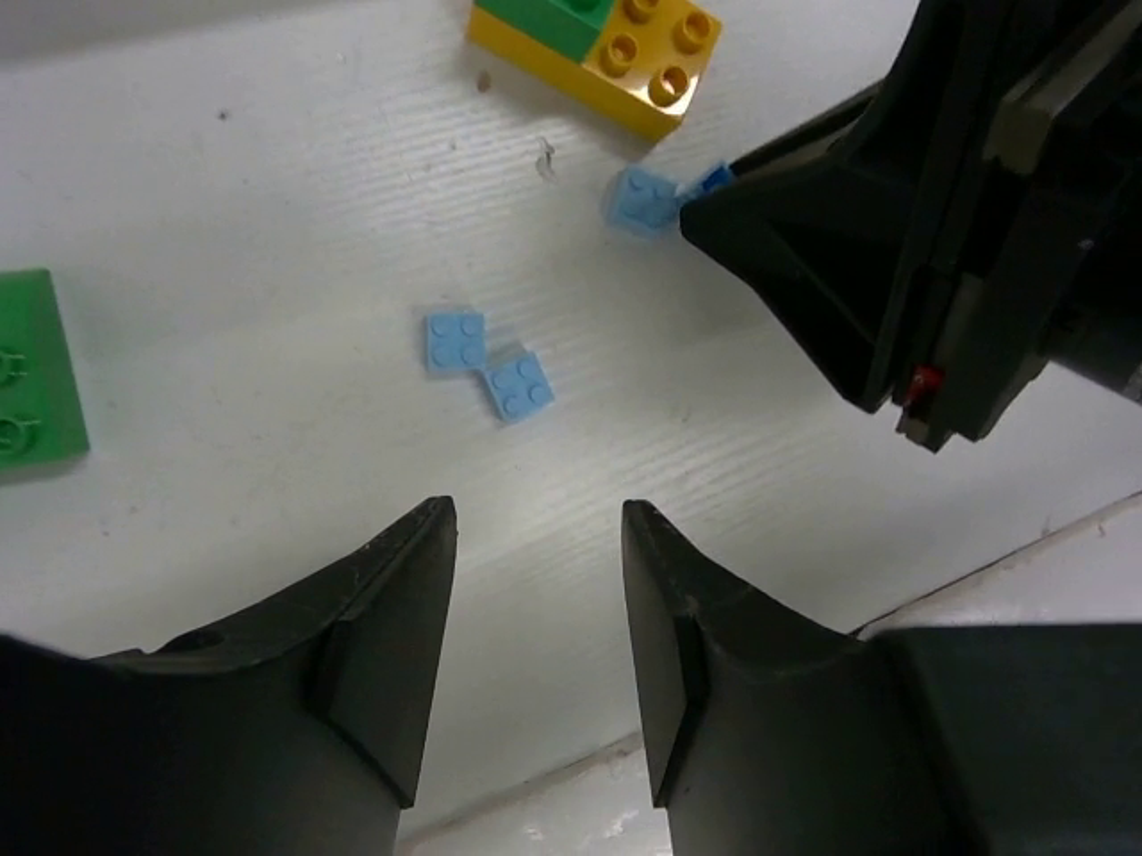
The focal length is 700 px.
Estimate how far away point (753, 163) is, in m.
0.192
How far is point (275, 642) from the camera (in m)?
0.073
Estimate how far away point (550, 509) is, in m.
0.215
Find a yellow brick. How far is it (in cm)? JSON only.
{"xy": [620, 97], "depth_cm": 19.2}
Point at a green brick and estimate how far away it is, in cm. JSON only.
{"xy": [41, 414], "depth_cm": 16.3}
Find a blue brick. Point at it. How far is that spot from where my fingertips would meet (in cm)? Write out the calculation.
Where the fingertips would meet: at (547, 514), depth ~ 14.9 cm
Blue brick: at (454, 334), depth ~ 19.4 cm
Forward = object depth - fingertip depth = 19.4 - 14.9 = 4.5 cm
Right of the fingertips ~ -2.8 cm
Down from the fingertips ~ -4.5 cm
Straight-line distance = sqrt(forward**2 + right**2 + down**2) = sqrt(4.5**2 + (-2.8)**2 + (-4.5)**2) = 7.0 cm
